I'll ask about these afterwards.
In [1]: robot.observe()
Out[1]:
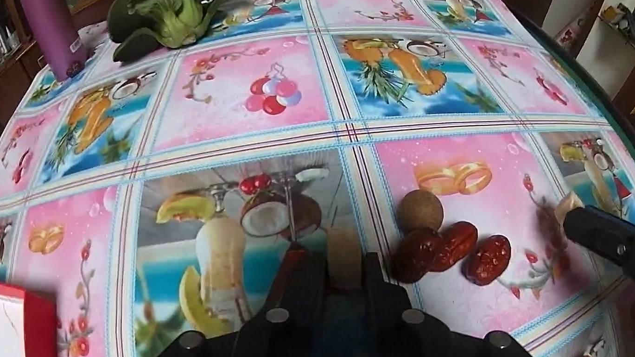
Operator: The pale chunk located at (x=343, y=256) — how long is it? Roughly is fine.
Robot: 27 mm
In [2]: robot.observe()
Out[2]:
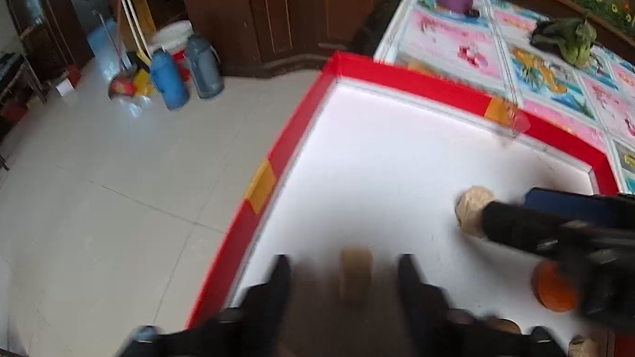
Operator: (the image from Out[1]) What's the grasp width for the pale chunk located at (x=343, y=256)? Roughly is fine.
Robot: 14 mm
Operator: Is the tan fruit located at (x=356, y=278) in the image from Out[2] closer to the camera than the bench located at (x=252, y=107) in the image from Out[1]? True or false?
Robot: true
